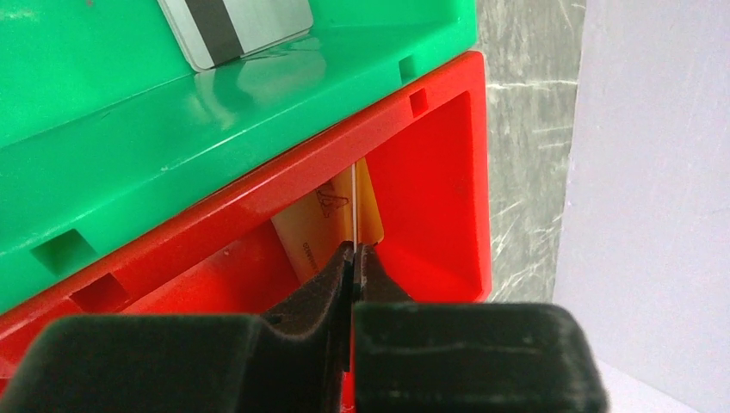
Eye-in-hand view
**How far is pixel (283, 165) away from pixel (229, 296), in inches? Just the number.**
4.5

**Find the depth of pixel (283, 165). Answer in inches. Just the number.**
3.4

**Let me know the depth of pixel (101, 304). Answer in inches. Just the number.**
2.7

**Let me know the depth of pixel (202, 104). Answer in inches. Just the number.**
3.9

